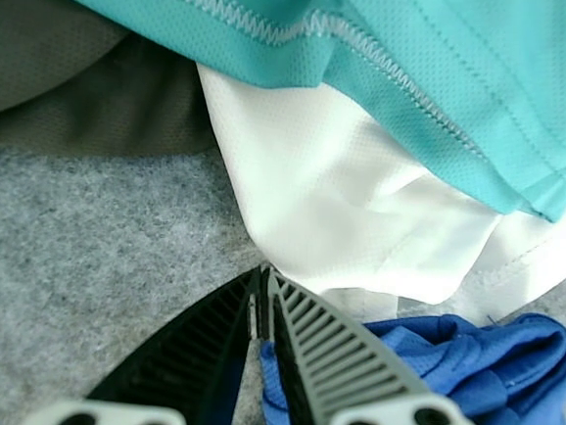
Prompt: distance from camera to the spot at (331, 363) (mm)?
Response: Roughly 88 millimetres.

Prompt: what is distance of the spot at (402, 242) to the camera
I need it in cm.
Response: Roughly 12.1 centimetres.

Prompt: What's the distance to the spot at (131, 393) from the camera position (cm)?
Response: Roughly 7.8 centimetres.

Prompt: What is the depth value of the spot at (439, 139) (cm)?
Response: Roughly 11.2 centimetres.

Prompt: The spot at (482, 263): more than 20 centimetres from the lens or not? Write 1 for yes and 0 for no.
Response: 0

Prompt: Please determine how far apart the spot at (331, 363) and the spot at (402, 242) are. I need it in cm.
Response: Roughly 4.6 centimetres.

